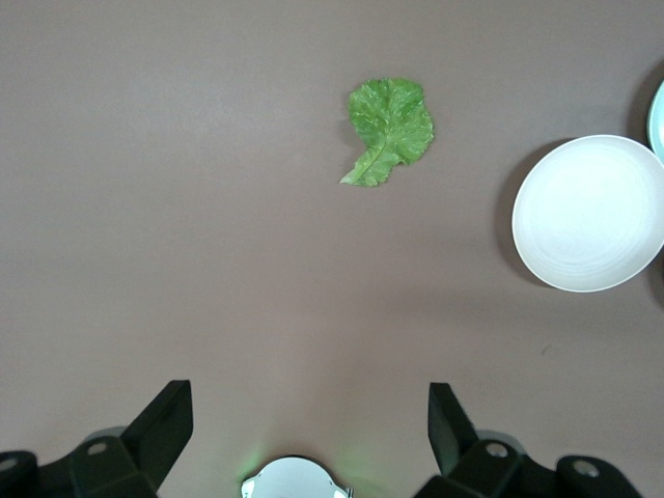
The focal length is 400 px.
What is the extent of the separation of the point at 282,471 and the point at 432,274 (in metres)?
0.418

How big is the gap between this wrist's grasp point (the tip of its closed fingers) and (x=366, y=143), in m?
0.477

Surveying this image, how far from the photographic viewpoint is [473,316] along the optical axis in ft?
2.098

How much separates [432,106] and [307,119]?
18.0 cm

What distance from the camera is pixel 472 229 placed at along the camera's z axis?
0.611 meters

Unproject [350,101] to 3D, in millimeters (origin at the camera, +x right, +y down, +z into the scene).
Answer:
(21, -216, 569)

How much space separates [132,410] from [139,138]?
463 millimetres

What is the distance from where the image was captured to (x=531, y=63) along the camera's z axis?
55.8 cm

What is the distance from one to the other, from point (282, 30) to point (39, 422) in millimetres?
779

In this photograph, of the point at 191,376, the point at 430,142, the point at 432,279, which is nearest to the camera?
the point at 430,142

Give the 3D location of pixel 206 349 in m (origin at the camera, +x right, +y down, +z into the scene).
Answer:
(-0.214, 0.160, 0.669)

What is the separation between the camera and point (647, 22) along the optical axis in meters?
0.542

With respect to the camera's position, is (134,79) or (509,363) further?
(509,363)

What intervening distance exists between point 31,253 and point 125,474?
709mm

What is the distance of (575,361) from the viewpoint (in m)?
0.649

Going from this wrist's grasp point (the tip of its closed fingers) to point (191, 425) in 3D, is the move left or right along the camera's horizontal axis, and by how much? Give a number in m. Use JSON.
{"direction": "left", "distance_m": 0.044}

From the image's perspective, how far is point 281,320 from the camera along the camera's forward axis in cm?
65.3

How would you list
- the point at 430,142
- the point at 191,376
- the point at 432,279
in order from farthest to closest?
the point at 191,376 > the point at 432,279 > the point at 430,142

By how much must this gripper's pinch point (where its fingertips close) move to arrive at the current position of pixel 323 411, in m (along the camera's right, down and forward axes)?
(-0.010, 0.208, 0.522)

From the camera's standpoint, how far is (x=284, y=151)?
0.596m

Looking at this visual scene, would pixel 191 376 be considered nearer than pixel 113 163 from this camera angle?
No

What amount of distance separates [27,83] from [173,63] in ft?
0.731

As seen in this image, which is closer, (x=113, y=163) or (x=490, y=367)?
(x=113, y=163)

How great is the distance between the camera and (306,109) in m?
0.583

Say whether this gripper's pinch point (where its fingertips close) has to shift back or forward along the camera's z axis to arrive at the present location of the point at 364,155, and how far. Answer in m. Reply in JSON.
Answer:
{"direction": "forward", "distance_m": 0.424}

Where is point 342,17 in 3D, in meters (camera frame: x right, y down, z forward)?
(0.011, -0.328, 0.555)

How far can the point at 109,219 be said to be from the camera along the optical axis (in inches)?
24.73
